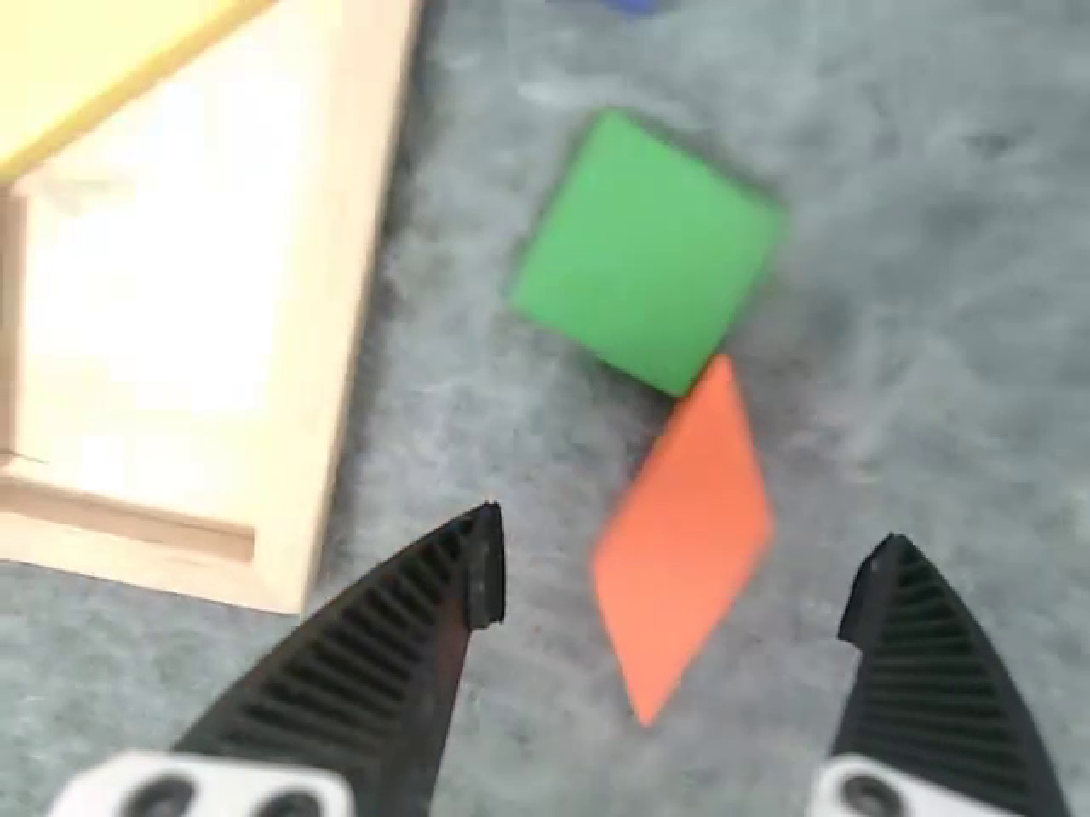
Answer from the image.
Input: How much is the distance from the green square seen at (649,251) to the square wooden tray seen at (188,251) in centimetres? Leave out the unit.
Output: 7.9
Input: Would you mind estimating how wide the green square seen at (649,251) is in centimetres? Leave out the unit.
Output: 3.8
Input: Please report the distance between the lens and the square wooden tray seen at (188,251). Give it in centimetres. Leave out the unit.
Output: 13.3
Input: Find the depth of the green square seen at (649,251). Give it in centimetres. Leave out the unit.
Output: 13.2
